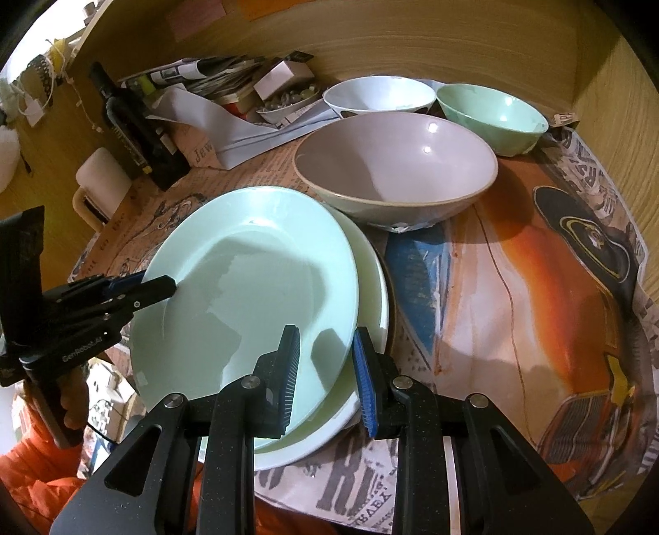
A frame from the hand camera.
> Locate a mint bowl with one point. Write 'missing' for anything that's not in the picture.
x=492, y=115
> Estimate how far the spot at x=340, y=319 lies from the large grey bowl at x=396, y=169 in the physical scene. Give it in centimeters. Round it. Tell me briefly. Write 'missing' for anything that's not in the picture.
It's about 17 centimeters.
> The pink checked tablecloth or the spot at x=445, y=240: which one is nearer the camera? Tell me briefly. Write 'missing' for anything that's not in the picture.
missing
> Please verify whether the lens is less than 9 centimeters from the pale mint plate at x=251, y=296. Write 'missing' for anything that's not in the picture.
no
